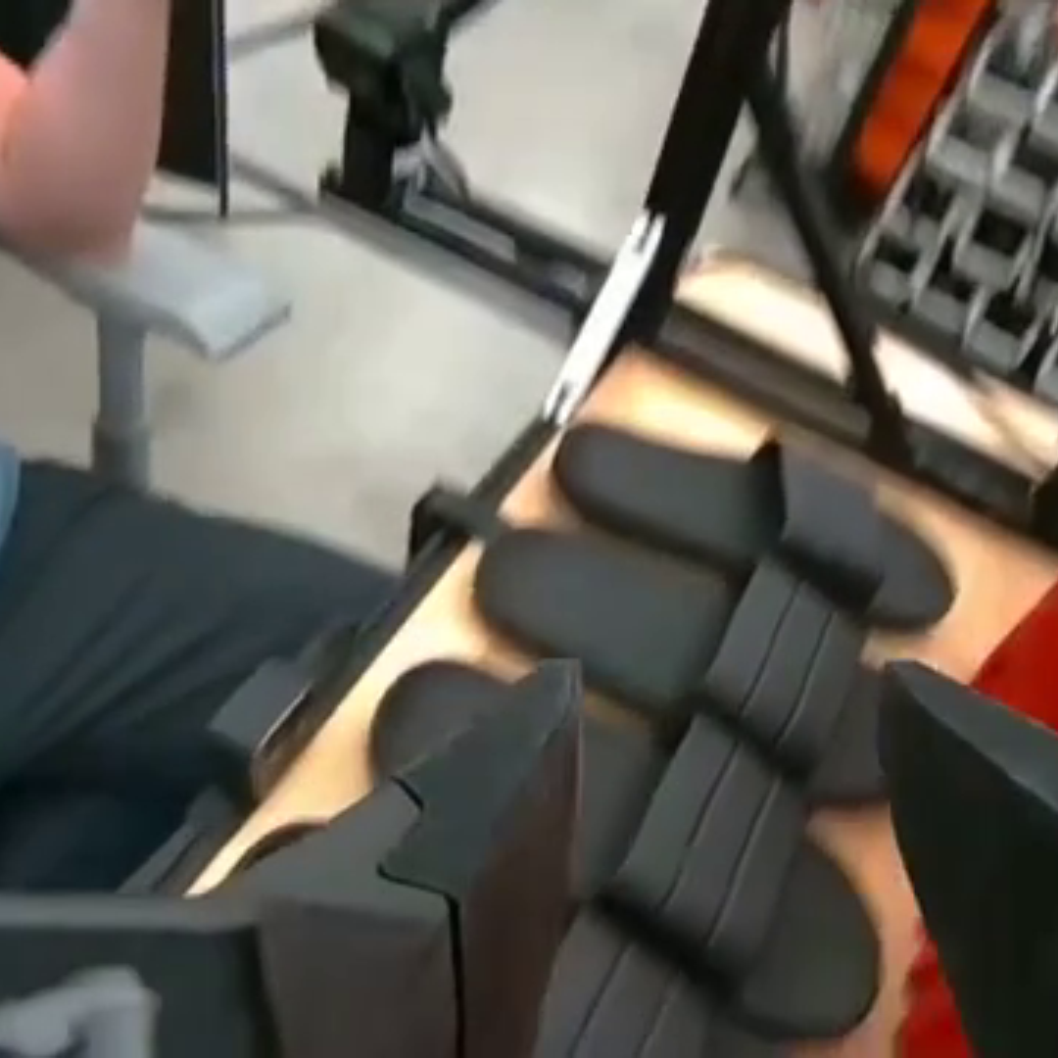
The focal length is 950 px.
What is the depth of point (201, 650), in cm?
51.7
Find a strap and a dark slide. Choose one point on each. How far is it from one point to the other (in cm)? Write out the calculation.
Strap: at (786, 665), depth: about 50.1 cm
Dark slide: at (727, 512), depth: about 60.5 cm
Difference across the image: about 8.5 cm
Depth difference = 60.5 - 50.1 = 10.4 cm
Straight-line distance = sqrt(difference across the image^2 + depth difference^2) = sqrt(8.5^2 + 10.4^2) = 13.4 cm
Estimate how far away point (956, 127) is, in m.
2.08
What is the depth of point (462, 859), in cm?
6.2
